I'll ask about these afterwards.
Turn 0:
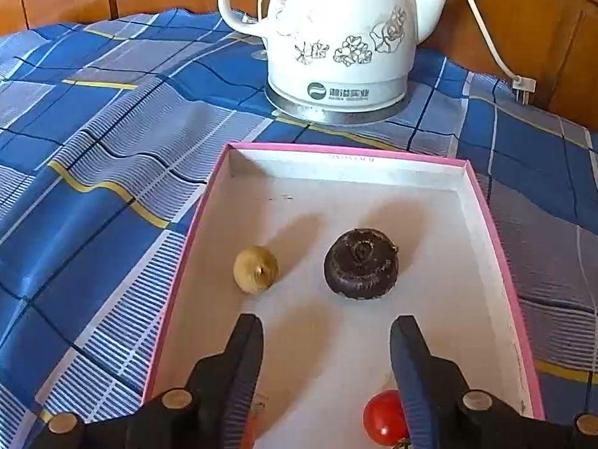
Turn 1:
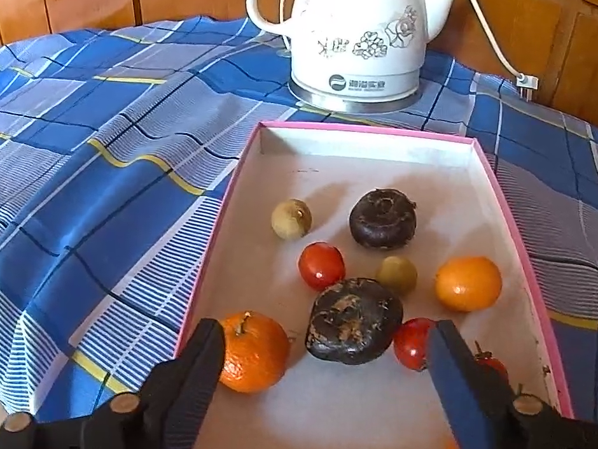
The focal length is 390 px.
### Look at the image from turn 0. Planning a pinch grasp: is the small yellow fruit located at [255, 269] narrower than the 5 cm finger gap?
yes

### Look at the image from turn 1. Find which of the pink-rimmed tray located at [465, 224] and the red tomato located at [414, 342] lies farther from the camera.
pink-rimmed tray

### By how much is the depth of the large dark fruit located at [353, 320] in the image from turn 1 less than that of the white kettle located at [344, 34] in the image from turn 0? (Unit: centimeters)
12.0

